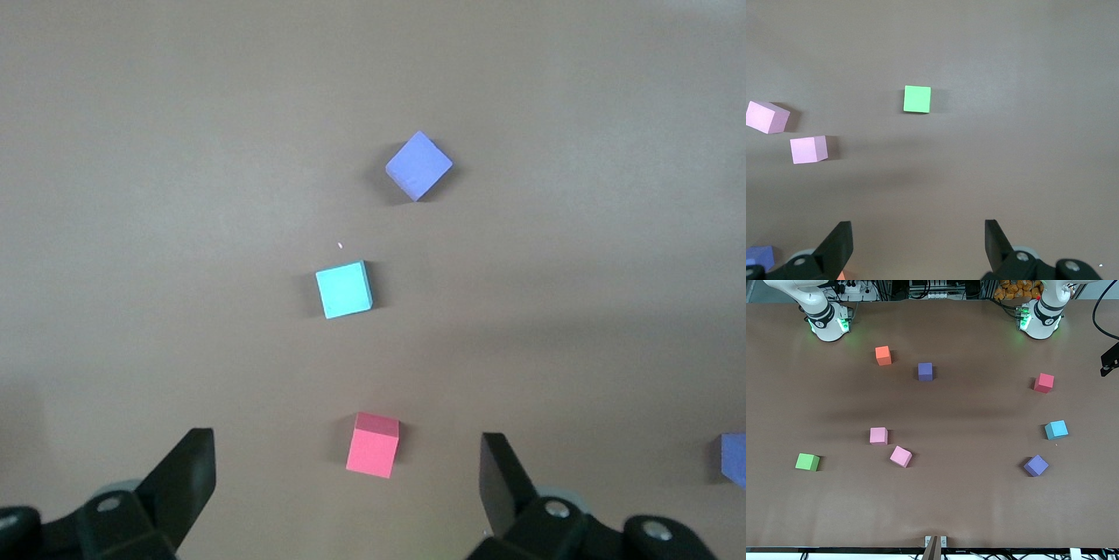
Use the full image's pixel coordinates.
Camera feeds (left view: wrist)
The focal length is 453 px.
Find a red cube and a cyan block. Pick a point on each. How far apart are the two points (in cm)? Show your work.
Red cube: pixel (373, 443), depth ≈ 60.7 cm
Cyan block: pixel (344, 291), depth ≈ 58.1 cm
Offset across the image ≈ 20.9 cm
Depth offset = 60.7 − 58.1 = 2.6 cm
Total distance = √(offset across the image² + depth offset²) = √(20.9² + 2.6²) = 21.1 cm
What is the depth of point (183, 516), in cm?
12.8
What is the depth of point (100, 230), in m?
0.637
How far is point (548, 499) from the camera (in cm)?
10.9
